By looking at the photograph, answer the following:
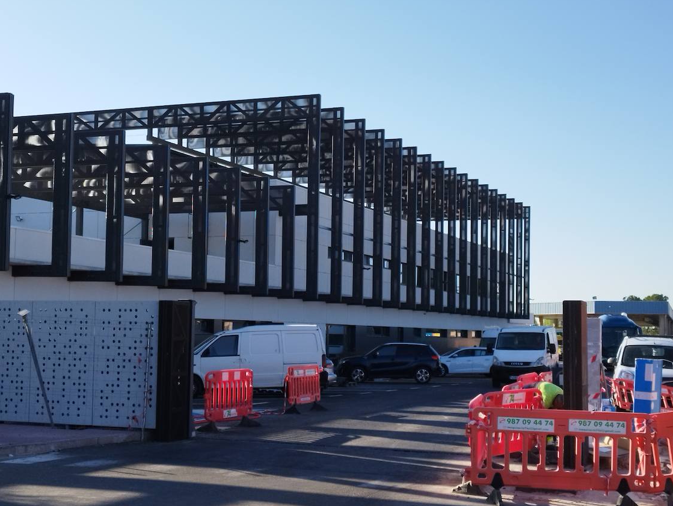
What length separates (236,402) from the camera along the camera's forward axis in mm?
18966

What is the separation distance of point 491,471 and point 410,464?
2776 mm

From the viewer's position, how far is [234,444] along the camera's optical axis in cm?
1542

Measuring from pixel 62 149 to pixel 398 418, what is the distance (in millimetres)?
12407

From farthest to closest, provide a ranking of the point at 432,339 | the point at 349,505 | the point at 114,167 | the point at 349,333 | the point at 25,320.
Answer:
the point at 432,339 > the point at 349,333 > the point at 114,167 > the point at 25,320 > the point at 349,505

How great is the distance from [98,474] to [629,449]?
673 centimetres

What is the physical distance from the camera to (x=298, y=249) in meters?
44.9

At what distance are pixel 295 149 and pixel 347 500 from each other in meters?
35.4

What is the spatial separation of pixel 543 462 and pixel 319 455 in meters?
4.56

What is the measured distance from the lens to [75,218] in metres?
42.4

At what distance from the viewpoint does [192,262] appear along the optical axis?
32584 millimetres

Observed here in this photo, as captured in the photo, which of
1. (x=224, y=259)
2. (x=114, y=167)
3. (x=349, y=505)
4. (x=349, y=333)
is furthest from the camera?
(x=349, y=333)

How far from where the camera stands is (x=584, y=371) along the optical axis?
12.3m

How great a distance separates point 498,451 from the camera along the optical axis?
44.4ft

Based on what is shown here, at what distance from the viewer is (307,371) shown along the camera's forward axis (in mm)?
23329

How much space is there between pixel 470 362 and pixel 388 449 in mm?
29476

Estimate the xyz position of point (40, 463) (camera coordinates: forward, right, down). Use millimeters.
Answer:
(12771, -4321, 3070)

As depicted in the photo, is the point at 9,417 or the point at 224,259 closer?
the point at 9,417

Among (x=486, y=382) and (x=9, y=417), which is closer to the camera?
(x=9, y=417)

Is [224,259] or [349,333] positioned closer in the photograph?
[224,259]

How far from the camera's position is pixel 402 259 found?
195 ft

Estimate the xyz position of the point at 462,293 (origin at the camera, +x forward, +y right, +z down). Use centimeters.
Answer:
(6905, 979, 311)

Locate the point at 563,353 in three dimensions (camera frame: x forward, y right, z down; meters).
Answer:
(12.39, 3.15, 1.40)
